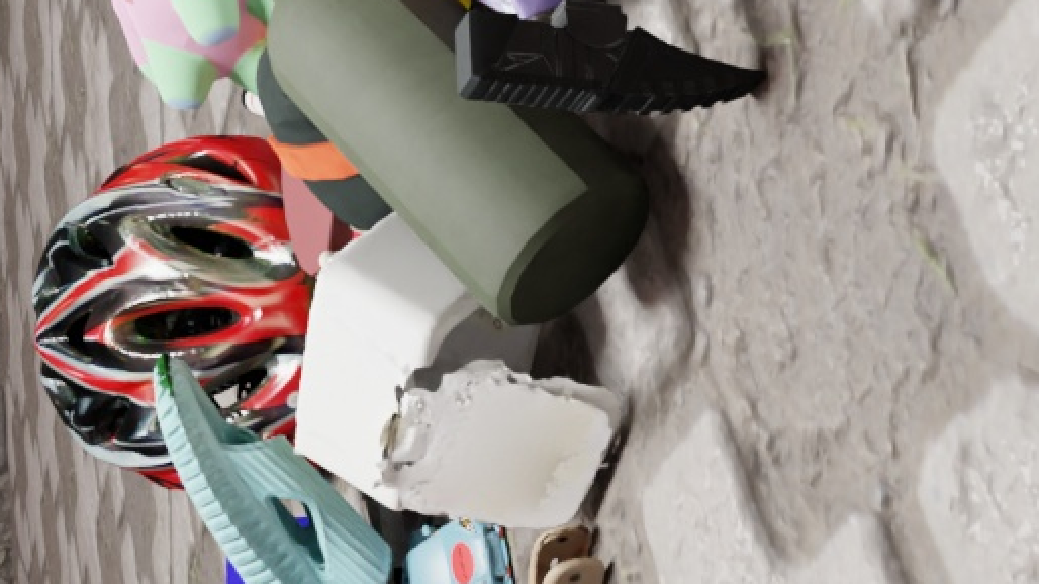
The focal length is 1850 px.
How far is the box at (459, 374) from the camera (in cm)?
71.5
